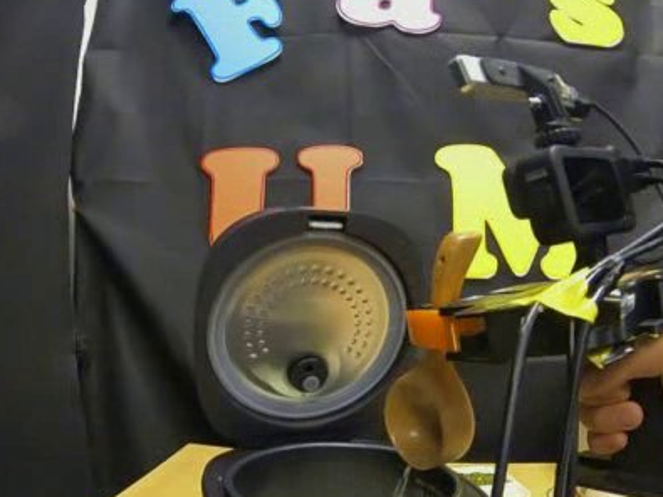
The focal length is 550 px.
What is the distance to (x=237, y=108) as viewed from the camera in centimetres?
100.2

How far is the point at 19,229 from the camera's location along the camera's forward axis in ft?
2.69

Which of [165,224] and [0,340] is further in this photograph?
[165,224]

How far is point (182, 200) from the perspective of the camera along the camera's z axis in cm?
96.8

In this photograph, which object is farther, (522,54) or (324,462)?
(522,54)

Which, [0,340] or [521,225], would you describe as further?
[521,225]

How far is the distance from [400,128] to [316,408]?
677 millimetres

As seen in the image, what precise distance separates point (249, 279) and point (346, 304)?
9.8 cm

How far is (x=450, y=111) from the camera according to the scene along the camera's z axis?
3.214 feet

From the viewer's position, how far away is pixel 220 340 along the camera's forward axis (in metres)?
0.45

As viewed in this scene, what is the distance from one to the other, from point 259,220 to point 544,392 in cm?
70.1

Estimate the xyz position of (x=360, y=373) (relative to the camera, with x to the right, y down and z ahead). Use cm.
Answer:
(2.9, 13.3, 49.4)

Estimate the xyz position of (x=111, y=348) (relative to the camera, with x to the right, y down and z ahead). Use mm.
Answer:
(-413, 207, 930)

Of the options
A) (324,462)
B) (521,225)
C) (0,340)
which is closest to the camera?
(324,462)

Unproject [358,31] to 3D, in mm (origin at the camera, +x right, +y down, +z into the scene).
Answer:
(65, -508, 1019)

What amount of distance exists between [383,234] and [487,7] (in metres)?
0.83

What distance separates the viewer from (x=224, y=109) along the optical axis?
1.00 meters

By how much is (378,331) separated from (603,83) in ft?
2.73

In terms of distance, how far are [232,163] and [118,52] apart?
0.40 meters

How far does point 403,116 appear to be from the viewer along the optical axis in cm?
98.4

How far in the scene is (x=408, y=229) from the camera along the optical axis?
946 millimetres

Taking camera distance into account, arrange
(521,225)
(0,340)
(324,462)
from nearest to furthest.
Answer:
(324,462)
(0,340)
(521,225)

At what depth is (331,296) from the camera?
1.584ft
